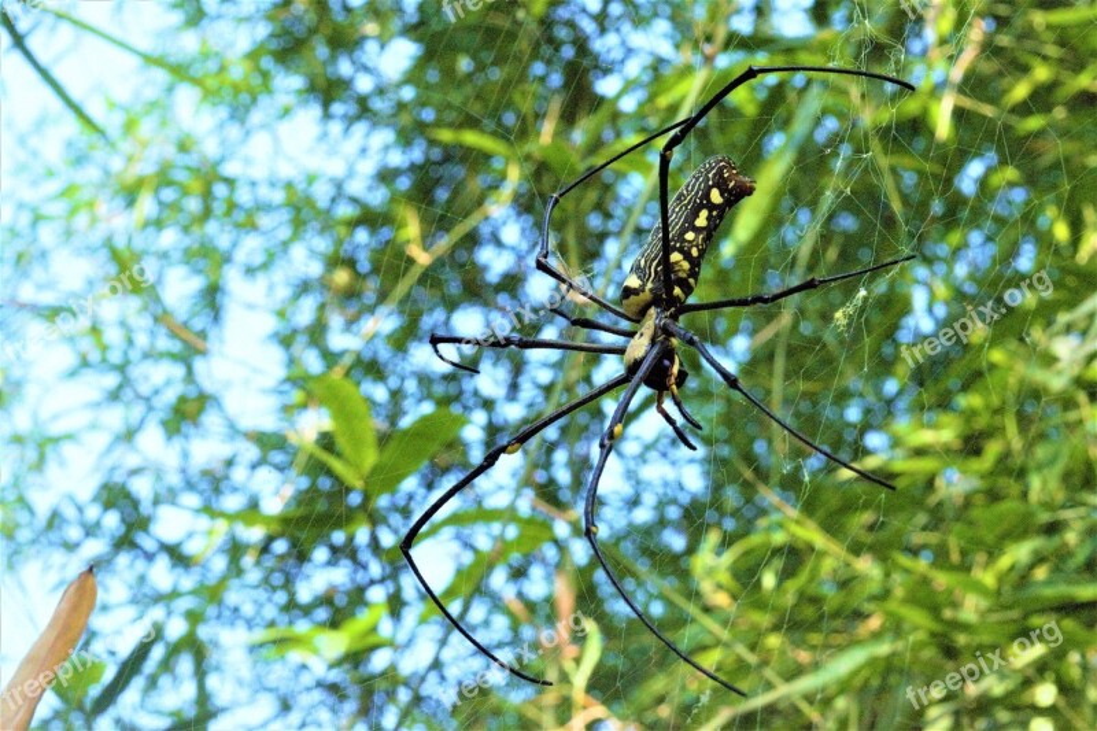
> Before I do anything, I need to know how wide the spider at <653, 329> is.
71 mm
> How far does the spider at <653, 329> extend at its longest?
112 mm
